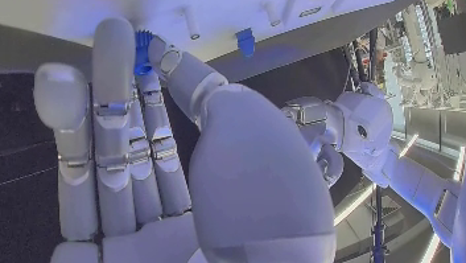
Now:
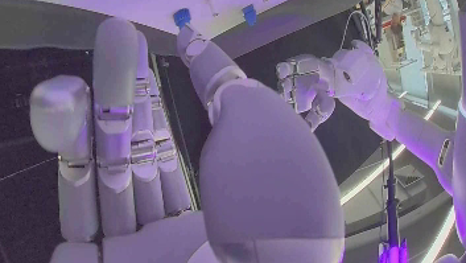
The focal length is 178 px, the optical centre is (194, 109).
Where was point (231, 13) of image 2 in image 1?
[221, 38]
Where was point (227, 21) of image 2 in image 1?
[214, 47]
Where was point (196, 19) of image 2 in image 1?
[167, 40]
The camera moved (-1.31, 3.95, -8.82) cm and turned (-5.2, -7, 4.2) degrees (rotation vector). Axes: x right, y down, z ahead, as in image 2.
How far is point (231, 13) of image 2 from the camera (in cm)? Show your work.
In image 1: (221, 38)
Lens distortion: too large to triangulate
Depth ~ 27.9 cm
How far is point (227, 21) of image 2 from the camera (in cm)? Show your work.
In image 1: (214, 47)
Lens distortion: too large to triangulate
Depth ~ 30.9 cm
